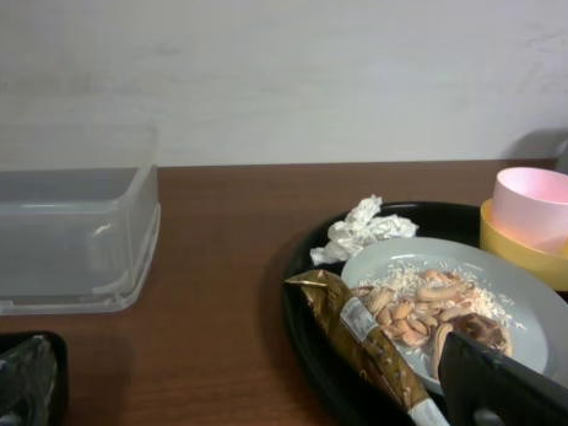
**Question:** distance from camera to the spot at (x=84, y=325)? Tell me briefly.
**Answer:** I'd say 31.8 cm.

**Question:** What depth would a depth sensor at the camera report for the spot at (x=97, y=198)? Tell me briefly.
**Answer:** I'd estimate 50.8 cm.

**Question:** When you look at this picture and think about how far things are from the camera, which would you say is nearer, the spot at (x=92, y=84) or the spot at (x=167, y=386)? Tell me briefly.
**Answer:** Pretty sure it's the spot at (x=167, y=386).

**Question:** Please tell me whether the spot at (x=259, y=330) or the spot at (x=9, y=79) is farther from the camera. Tell me briefly.
**Answer:** The spot at (x=9, y=79), by depth.

**Question:** please estimate depth for the spot at (x=319, y=108)
Tell me briefly.
**Answer:** Roughly 60.8 cm from the viewpoint.

**Question:** Quick check: how far is the spot at (x=97, y=198) from the spot at (x=319, y=108)? Tell me briefly.
**Answer:** That's roughly 34.4 cm.

**Question:** In the actual world, the spot at (x=259, y=330) is how far from the spot at (x=9, y=79)? Tell me briefly.
**Answer:** It comes to 48.5 cm.

